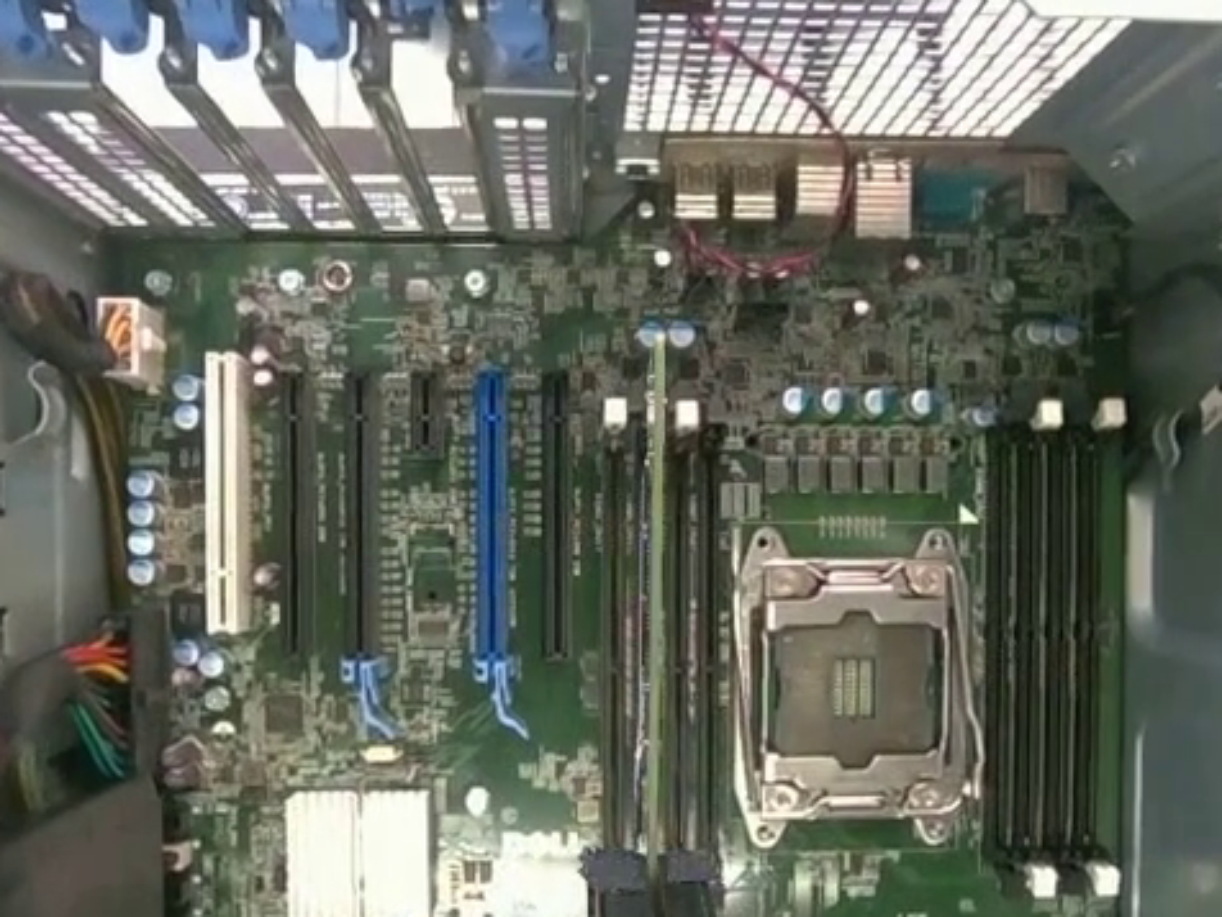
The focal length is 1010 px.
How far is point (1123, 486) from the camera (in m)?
0.335
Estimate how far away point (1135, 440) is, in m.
0.330
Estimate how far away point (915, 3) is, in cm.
21.8
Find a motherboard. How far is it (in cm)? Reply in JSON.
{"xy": [548, 553], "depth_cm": 32.3}
